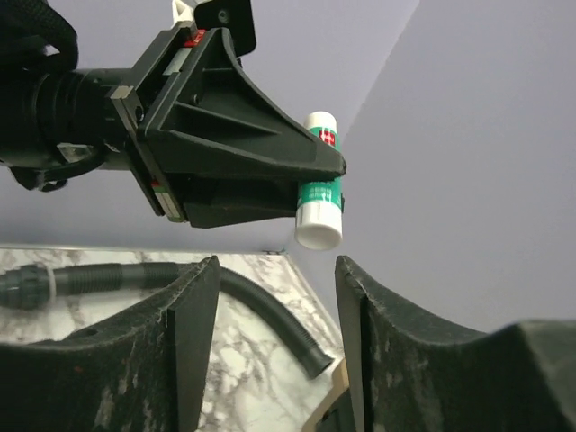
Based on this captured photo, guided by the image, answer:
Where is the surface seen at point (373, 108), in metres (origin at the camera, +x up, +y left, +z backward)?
(0.242, -0.181, -0.774)

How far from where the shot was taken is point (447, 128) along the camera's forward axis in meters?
0.635

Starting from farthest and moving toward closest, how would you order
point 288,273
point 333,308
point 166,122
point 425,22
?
point 288,273 → point 333,308 → point 425,22 → point 166,122

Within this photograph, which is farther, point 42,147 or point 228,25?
point 228,25

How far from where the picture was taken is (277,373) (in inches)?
24.44

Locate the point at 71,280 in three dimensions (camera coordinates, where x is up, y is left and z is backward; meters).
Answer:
(-0.093, 0.330, -0.525)

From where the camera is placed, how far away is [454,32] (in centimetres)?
63.5

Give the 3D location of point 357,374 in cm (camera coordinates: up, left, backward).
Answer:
(-4.6, -2.0, -10.4)

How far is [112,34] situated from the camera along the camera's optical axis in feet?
1.622

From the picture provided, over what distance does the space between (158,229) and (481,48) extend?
701 millimetres

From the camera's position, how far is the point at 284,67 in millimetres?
649

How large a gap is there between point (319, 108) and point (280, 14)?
0.209 metres

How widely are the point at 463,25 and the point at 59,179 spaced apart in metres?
0.689

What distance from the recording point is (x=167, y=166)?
0.505 ft

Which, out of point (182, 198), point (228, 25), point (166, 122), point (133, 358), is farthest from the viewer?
point (228, 25)

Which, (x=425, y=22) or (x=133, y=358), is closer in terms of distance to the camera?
(x=133, y=358)

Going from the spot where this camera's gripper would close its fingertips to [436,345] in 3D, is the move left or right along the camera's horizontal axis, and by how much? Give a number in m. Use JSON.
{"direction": "right", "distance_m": 0.025}

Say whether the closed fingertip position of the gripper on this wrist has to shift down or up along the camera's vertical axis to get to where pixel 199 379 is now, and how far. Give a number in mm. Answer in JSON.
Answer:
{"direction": "down", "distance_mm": 33}

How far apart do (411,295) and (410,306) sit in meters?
0.622

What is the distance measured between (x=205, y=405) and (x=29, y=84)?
0.482 metres

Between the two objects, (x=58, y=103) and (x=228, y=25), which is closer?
(x=58, y=103)

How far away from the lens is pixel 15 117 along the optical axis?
18.1cm

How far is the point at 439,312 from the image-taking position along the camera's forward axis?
24.50 inches

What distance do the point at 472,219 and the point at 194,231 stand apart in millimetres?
564

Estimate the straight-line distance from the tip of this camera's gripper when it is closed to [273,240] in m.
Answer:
0.805

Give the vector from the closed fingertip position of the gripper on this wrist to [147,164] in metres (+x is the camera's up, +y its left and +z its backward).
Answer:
(0.044, 0.058, -0.007)

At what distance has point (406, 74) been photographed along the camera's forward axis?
712 mm
